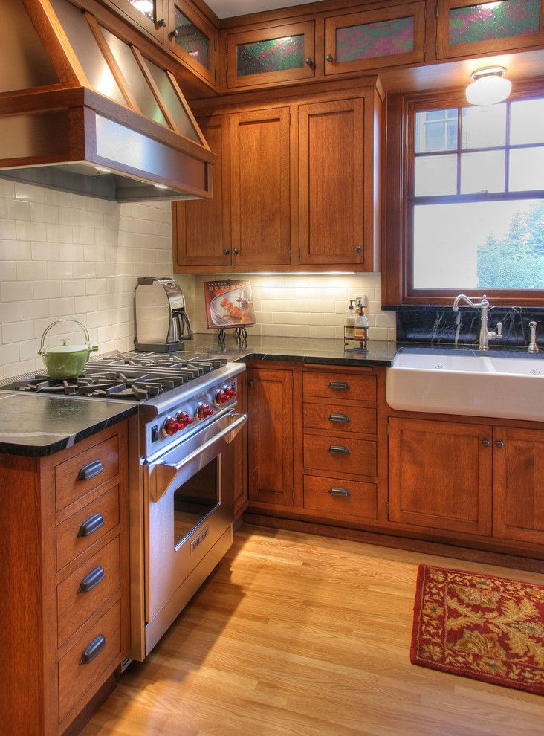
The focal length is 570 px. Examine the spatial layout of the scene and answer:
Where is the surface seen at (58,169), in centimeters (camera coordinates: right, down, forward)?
(-89, -83, 239)

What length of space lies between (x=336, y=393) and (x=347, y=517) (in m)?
0.64

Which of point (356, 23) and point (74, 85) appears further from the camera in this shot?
point (356, 23)

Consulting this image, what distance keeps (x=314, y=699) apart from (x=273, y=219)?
2.33 metres

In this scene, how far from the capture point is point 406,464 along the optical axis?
2.77 meters

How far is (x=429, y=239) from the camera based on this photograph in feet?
11.0

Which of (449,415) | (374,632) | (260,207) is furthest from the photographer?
(260,207)

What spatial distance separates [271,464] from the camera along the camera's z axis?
3027mm

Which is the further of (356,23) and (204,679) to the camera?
(356,23)

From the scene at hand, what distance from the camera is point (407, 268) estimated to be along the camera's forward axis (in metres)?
3.38

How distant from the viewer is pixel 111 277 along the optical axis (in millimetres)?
2873

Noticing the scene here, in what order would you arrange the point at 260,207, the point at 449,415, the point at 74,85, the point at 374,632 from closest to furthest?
the point at 74,85, the point at 374,632, the point at 449,415, the point at 260,207

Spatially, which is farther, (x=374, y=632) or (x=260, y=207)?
(x=260, y=207)

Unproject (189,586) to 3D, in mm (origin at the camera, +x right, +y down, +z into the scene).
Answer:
(-326, 858, 2250)

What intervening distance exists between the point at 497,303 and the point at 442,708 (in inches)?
83.0

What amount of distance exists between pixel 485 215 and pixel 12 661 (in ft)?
9.99

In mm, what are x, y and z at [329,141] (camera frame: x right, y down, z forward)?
(306, -1202, 3037)

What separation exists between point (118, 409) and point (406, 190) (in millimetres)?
2316

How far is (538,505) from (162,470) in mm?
1718

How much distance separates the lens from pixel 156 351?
2941 millimetres

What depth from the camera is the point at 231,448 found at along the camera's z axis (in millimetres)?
2660

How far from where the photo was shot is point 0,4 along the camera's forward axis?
180 centimetres

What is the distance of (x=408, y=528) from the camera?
2805 mm
